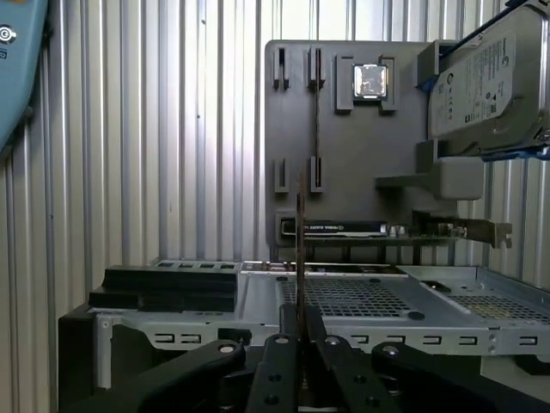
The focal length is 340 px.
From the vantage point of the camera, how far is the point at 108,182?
1.165ft

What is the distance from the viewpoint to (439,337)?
20.0 cm

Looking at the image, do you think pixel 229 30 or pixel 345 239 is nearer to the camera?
pixel 345 239

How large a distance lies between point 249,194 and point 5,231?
0.854ft

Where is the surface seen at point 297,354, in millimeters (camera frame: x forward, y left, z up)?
(107, -7, -45)

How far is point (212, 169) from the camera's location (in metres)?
0.359

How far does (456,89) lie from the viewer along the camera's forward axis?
0.986ft

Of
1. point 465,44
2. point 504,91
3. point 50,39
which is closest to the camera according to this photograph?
point 504,91

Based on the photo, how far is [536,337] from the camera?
203 millimetres

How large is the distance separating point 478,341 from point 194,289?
0.177 m

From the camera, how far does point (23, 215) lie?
0.354 metres

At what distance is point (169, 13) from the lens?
35.0 centimetres

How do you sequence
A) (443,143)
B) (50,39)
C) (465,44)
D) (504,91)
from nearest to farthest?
(504,91)
(465,44)
(443,143)
(50,39)

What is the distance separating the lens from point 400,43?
0.352 m

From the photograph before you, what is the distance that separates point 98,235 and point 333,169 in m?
0.258

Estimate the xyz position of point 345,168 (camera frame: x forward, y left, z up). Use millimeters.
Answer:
(356, -73, 44)

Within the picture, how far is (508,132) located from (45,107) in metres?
0.424

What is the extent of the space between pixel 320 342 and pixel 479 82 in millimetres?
263

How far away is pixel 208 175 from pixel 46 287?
0.689 feet

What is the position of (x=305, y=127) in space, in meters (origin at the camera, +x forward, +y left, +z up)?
(0.352, -0.031, 0.086)

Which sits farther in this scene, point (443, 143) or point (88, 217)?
point (88, 217)

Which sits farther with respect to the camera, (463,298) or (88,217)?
(88,217)

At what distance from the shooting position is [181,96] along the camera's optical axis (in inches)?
13.93
